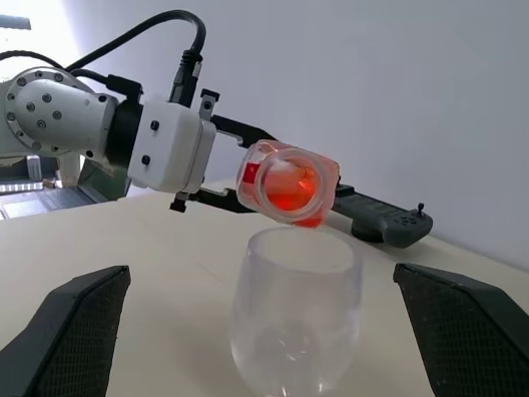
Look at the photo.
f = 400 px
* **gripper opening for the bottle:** 2.2 inches.
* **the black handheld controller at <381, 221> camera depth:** 23.0 inches.
